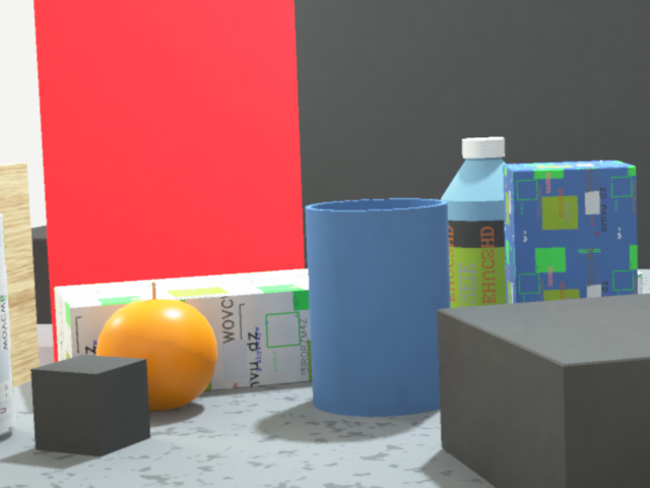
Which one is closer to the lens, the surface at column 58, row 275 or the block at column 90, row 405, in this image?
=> block at column 90, row 405
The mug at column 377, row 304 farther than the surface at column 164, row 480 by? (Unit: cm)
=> 10.7
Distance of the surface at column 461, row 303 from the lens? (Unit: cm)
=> 102.9
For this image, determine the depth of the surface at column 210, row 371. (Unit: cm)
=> 81.7
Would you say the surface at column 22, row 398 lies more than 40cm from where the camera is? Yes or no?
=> yes
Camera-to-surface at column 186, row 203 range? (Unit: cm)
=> 243.1
